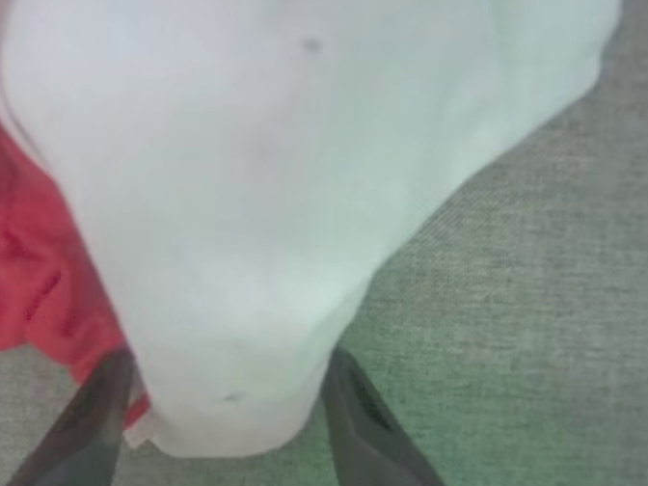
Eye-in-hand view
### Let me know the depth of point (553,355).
~12.5 cm

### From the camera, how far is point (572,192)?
~13.1 cm

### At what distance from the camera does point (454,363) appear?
~12.3 cm

